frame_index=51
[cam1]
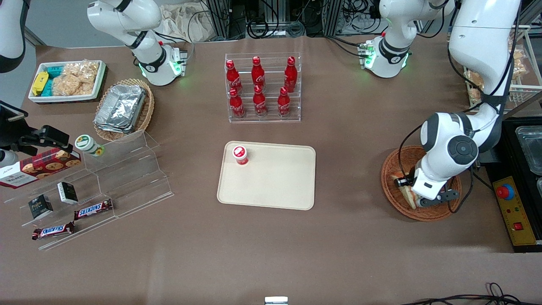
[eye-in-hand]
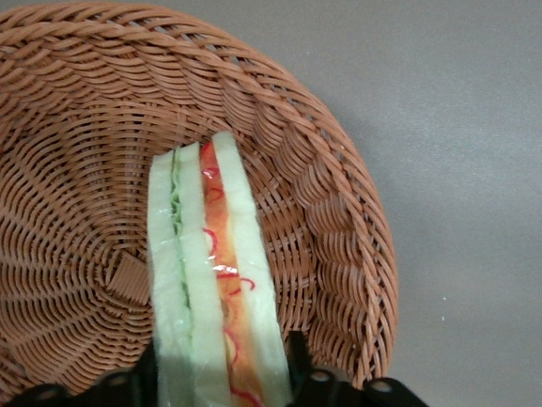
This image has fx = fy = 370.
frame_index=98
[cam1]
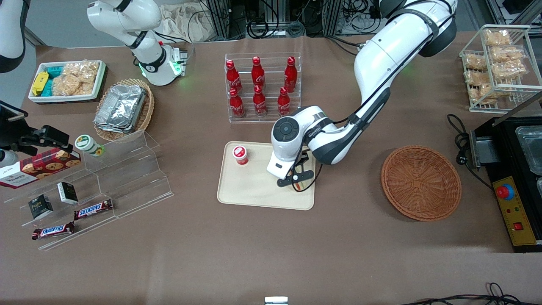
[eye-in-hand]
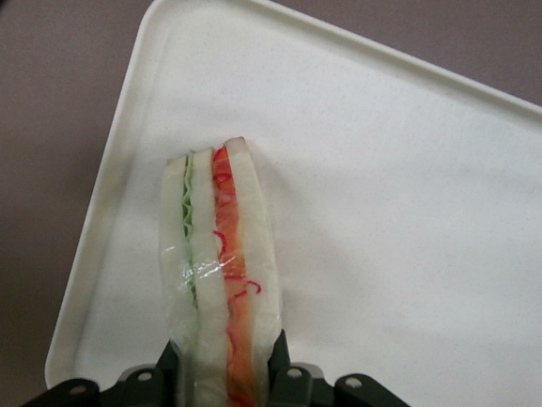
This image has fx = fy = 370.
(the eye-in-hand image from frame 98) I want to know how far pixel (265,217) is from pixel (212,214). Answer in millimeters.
26
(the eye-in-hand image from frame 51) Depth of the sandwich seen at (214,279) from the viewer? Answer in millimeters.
151
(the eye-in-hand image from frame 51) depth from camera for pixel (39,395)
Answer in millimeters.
100
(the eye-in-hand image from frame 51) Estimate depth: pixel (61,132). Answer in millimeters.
211
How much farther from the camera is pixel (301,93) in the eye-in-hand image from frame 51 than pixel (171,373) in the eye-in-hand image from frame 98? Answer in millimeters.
41
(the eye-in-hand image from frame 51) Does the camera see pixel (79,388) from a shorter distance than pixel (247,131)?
No.
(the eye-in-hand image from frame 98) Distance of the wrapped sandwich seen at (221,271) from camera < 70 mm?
No.
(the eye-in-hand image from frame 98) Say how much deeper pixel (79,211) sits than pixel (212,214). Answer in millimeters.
39
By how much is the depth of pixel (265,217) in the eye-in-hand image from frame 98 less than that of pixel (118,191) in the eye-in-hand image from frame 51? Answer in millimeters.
35
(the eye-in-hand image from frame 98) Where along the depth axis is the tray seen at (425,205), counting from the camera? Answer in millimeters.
203
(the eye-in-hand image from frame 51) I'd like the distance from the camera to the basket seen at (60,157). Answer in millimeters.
214
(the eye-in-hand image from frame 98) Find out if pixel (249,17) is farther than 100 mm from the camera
Yes.
